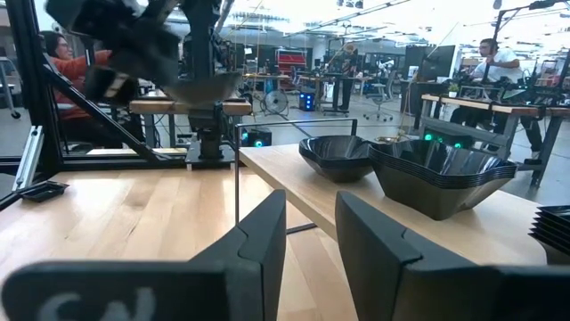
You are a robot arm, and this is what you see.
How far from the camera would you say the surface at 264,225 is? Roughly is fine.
3 inches
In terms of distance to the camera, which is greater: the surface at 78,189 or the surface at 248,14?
the surface at 248,14
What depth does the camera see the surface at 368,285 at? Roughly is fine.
3 inches
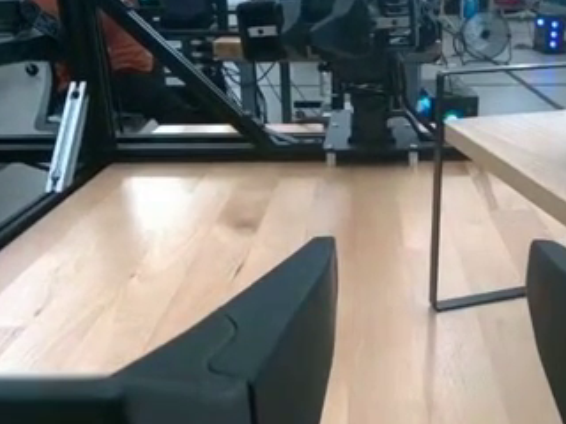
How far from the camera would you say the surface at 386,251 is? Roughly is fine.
22 inches
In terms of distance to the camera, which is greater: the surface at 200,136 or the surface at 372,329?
the surface at 200,136
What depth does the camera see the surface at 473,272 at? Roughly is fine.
20 inches
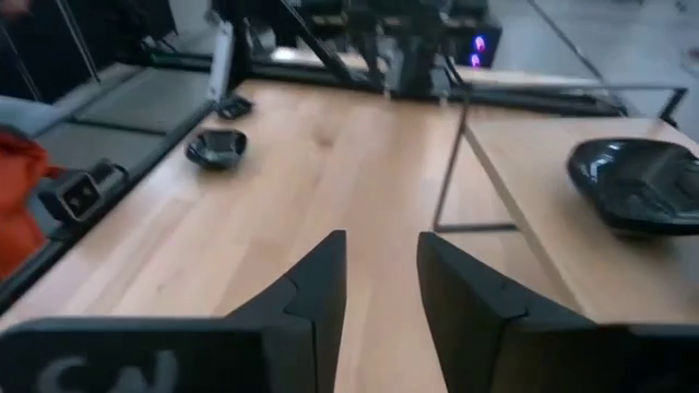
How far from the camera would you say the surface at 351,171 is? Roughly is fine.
20 inches
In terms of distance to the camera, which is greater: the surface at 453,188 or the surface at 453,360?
the surface at 453,188
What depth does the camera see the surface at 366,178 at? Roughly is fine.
19 inches
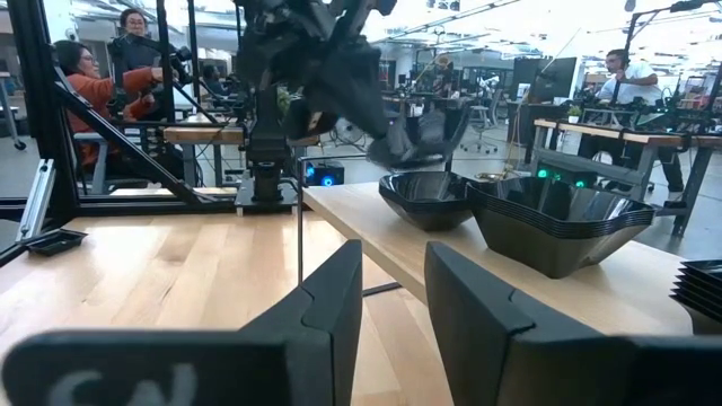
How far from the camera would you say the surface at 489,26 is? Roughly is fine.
159 inches
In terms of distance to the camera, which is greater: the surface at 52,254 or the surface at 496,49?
the surface at 496,49
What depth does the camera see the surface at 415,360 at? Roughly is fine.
15 inches
